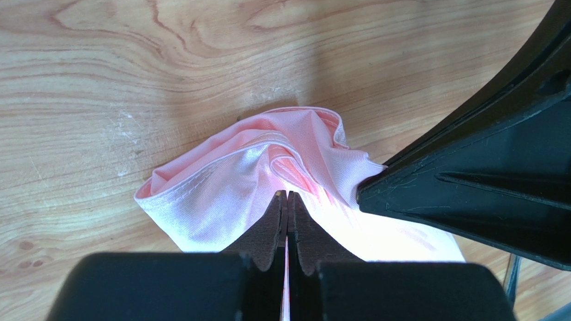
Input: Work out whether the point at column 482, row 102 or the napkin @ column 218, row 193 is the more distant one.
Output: napkin @ column 218, row 193
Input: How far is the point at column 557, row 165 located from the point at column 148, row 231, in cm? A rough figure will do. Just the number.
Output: 18
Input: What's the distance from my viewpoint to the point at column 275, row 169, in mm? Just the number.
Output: 158
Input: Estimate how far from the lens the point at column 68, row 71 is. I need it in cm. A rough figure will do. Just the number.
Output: 13
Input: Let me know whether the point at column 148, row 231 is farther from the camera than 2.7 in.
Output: Yes.
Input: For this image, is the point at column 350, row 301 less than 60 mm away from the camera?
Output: Yes.
